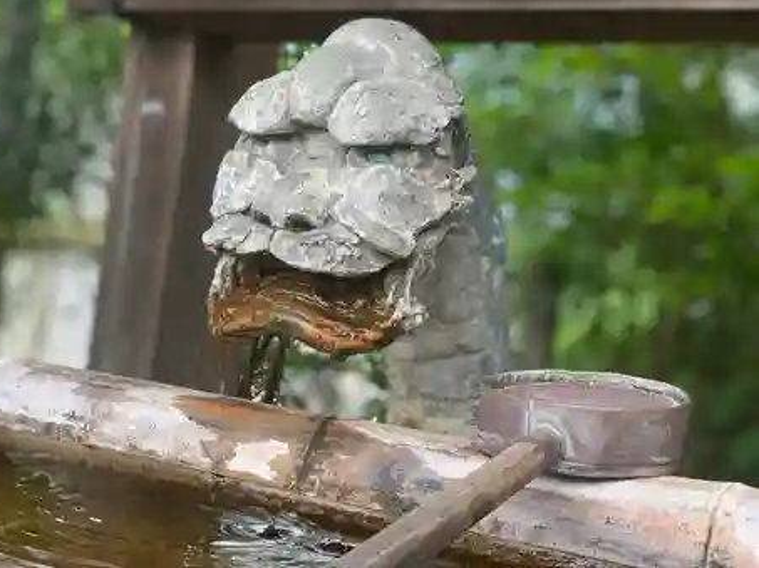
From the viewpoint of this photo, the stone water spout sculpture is 3.8 feet away.
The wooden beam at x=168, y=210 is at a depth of 5.0 feet.
